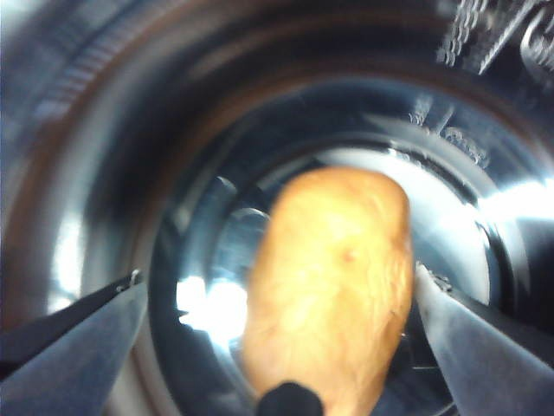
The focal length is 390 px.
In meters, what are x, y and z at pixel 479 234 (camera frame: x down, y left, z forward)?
(0.013, -0.090, 0.180)

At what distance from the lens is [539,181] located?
15.6cm

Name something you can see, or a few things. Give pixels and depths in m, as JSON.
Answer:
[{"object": "shiny pot floor", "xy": [105, 130], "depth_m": 0.143}, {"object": "brown-orange potato", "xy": [333, 277], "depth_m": 0.111}]

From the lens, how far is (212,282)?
191 mm

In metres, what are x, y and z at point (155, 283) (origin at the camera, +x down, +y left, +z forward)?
(0.035, 0.058, 0.177)

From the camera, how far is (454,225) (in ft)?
0.606

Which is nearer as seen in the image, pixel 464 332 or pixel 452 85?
pixel 464 332

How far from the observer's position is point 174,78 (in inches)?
5.75

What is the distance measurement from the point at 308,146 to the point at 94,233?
4.04 inches

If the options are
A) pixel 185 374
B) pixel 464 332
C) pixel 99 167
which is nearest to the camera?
pixel 464 332

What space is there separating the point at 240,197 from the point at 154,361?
83mm

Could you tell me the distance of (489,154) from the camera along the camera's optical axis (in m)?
0.169

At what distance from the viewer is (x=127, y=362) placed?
0.527 feet

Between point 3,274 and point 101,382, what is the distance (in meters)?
0.049

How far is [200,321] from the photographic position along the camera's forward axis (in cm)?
18.4

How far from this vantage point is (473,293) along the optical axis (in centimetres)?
17.6

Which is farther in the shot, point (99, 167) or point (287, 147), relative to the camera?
point (287, 147)
